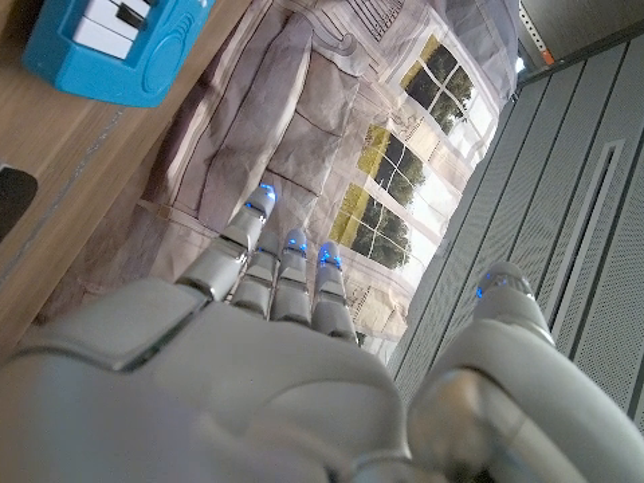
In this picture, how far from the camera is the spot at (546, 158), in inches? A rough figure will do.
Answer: 70 inches from the camera.
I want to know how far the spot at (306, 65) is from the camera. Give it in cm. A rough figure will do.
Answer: Roughly 80 centimetres.
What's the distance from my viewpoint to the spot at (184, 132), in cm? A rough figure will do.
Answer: Around 66 centimetres.
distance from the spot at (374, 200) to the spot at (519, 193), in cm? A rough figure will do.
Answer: About 143 centimetres, straight-line.
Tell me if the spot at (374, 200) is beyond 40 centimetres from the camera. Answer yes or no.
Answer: yes
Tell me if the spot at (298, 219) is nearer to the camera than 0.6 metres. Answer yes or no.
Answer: no
